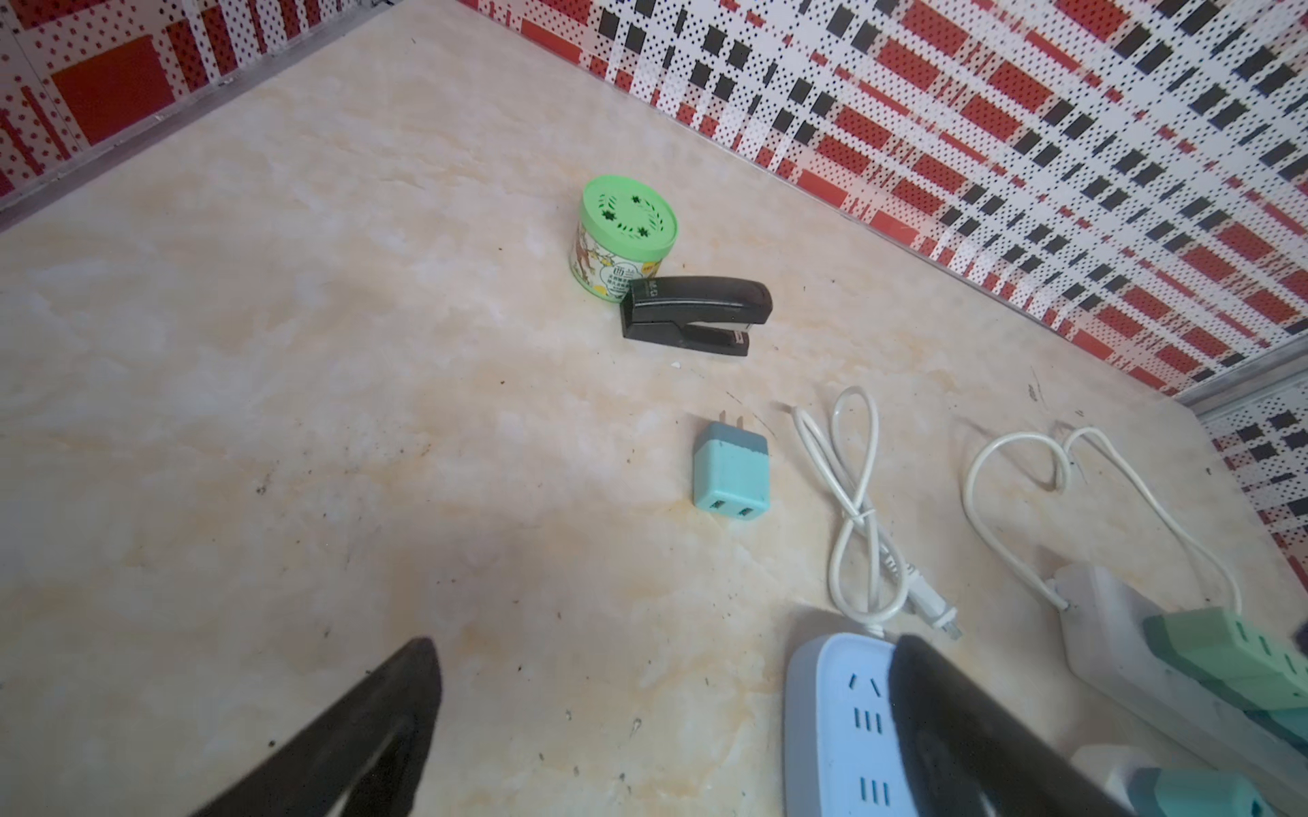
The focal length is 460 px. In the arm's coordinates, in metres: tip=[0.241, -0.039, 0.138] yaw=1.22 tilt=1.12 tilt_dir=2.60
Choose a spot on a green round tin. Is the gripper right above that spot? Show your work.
Green round tin: at (628, 222)
Going straight down, the gripper lands at: (546, 715)
Offset right in the picture ~ 0.010 m
Offset up in the picture ~ 0.257 m
Picture right, in the arm's axes = (cos(yaw), sin(yaw)) = (cos(1.22), sin(1.22)) = (0.344, 0.939)
Picture up, in the arm's axes = (-sin(yaw), cos(yaw)) = (-0.939, 0.344)
Move = offset right * picture right + offset up * picture up = 0.010 * (0.344, 0.939) + 0.257 * (-0.939, 0.344) = (-0.238, 0.098) m
Target = tip + move = (0.241, -0.039) + (-0.238, 0.098) = (0.003, 0.059) m
Length of the move = sqrt((-0.238)**2 + 0.098**2) = 0.257 m
Lined up (within 0.02 m)? 0.257 >= 0.02, so no
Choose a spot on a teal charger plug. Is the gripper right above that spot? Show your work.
Teal charger plug: at (730, 471)
Going straight down, the gripper lands at: (546, 715)
Offset right in the picture ~ 0.087 m
Offset up in the picture ~ 0.112 m
Picture right, in the arm's axes = (cos(yaw), sin(yaw)) = (cos(1.22), sin(1.22)) = (0.344, 0.939)
Picture up, in the arm's axes = (-sin(yaw), cos(yaw)) = (-0.939, 0.344)
Move = offset right * picture right + offset up * picture up = 0.087 * (0.344, 0.939) + 0.112 * (-0.939, 0.344) = (-0.075, 0.120) m
Target = tip + move = (0.241, -0.039) + (-0.075, 0.120) = (0.166, 0.081) m
Length of the move = sqrt((-0.075)**2 + 0.120**2) = 0.142 m
Lined up (within 0.02 m)? 0.142 >= 0.02, so no
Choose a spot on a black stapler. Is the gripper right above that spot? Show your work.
Black stapler: at (693, 304)
Going straight down, the gripper lands at: (546, 715)
Offset right in the picture ~ 0.061 m
Offset up in the picture ~ 0.216 m
Picture right, in the arm's axes = (cos(yaw), sin(yaw)) = (cos(1.22), sin(1.22)) = (0.344, 0.939)
Picture up, in the arm's axes = (-sin(yaw), cos(yaw)) = (-0.939, 0.344)
Move = offset right * picture right + offset up * picture up = 0.061 * (0.344, 0.939) + 0.216 * (-0.939, 0.344) = (-0.182, 0.132) m
Target = tip + move = (0.241, -0.039) + (-0.182, 0.132) = (0.059, 0.093) m
Length of the move = sqrt((-0.182)**2 + 0.132**2) = 0.225 m
Lined up (within 0.02 m)? 0.225 >= 0.02, so no
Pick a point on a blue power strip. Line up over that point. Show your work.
Blue power strip: at (843, 713)
Going straight down, the gripper lands at: (546, 715)
Offset right in the picture ~ 0.134 m
Offset up in the picture ~ 0.001 m
Picture right, in the arm's axes = (cos(yaw), sin(yaw)) = (cos(1.22), sin(1.22)) = (0.344, 0.939)
Picture up, in the arm's axes = (-sin(yaw), cos(yaw)) = (-0.939, 0.344)
Move = offset right * picture right + offset up * picture up = 0.134 * (0.344, 0.939) + 0.001 * (-0.939, 0.344) = (0.045, 0.126) m
Target = tip + move = (0.241, -0.039) + (0.045, 0.126) = (0.286, 0.087) m
Length of the move = sqrt(0.045**2 + 0.126**2) = 0.134 m
Already lined up (within 0.02 m)? 0.134 >= 0.02, so no
